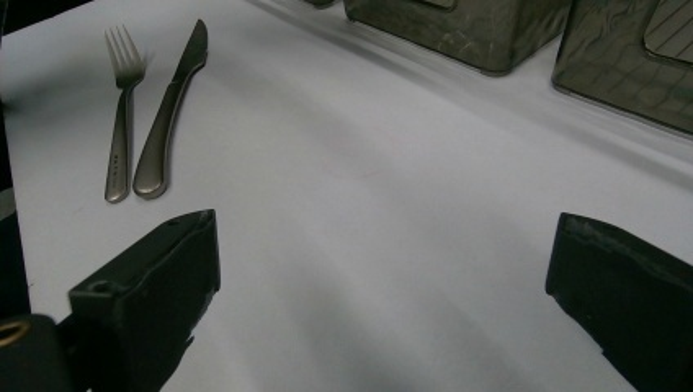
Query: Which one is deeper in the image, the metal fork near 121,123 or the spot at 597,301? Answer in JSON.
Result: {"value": "metal fork near 121,123"}
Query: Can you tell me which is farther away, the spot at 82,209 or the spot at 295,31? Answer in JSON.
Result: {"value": "spot at 295,31"}
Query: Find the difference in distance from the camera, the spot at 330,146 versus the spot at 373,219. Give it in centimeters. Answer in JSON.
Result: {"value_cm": 3.6}
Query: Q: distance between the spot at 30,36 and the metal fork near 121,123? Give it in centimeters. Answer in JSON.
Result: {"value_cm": 29.7}
